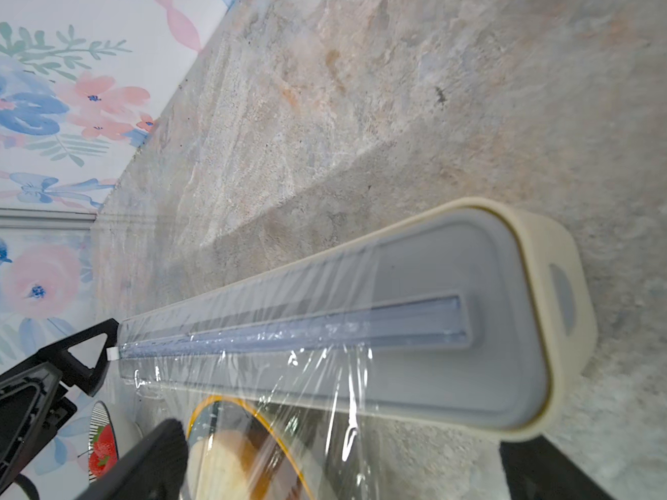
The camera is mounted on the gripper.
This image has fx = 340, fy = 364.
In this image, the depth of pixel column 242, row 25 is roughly 29 cm.
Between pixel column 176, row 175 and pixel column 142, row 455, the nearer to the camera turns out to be pixel column 142, row 455.
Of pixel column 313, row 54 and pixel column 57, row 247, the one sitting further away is pixel column 57, row 247.
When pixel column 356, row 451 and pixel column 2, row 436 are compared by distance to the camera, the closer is pixel column 356, row 451.
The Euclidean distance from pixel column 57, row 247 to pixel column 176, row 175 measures 56 cm.
